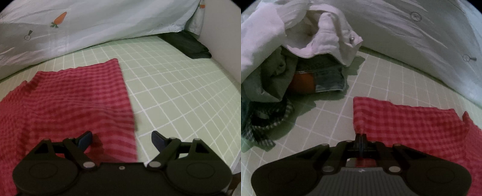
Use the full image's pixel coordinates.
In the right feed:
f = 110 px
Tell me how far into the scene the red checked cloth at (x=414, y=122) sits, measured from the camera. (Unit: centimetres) 20.9 centimetres
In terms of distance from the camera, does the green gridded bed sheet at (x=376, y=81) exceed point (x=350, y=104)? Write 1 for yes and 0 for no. 1
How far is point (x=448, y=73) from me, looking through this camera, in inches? 10.7 inches
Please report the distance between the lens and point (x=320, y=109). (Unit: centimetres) 20.4 centimetres
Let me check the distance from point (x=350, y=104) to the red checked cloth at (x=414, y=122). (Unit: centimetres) 13.0 centimetres
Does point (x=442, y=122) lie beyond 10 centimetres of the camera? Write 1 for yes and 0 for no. 1
